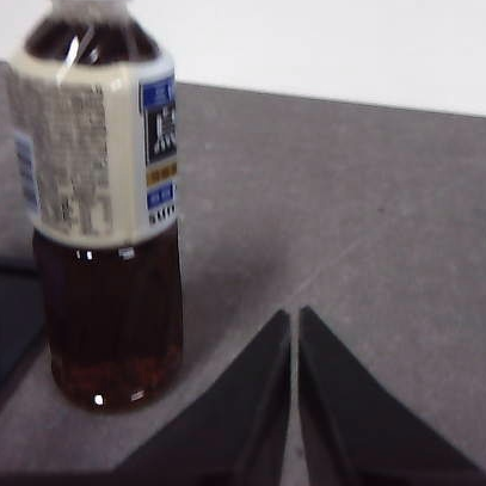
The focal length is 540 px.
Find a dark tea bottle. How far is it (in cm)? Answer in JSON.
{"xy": [92, 88], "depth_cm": 18.3}
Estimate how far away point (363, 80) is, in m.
0.68
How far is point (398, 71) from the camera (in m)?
0.67
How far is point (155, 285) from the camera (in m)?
0.24
